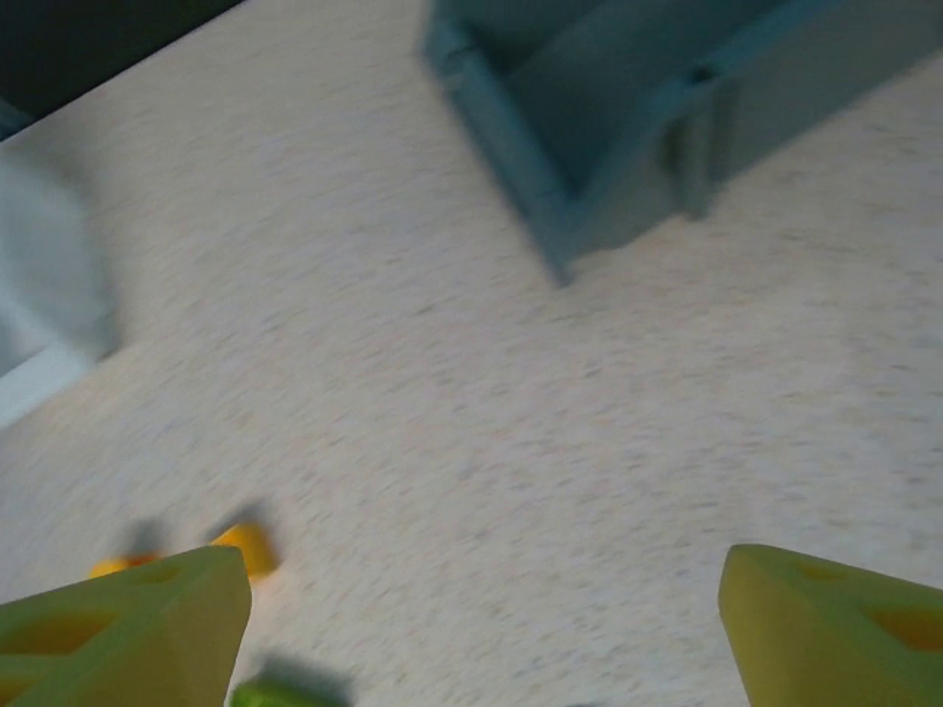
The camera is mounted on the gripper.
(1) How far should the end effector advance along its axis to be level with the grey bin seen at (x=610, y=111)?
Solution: Looks like 271 mm.
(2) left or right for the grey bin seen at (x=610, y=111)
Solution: Right for the grey bin seen at (x=610, y=111).
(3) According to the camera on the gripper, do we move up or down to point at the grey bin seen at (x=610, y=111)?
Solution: Up, in the camera frame.
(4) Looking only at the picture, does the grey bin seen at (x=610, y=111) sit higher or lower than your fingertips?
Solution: In the picture, the grey bin seen at (x=610, y=111) appears higher than the fingertips.
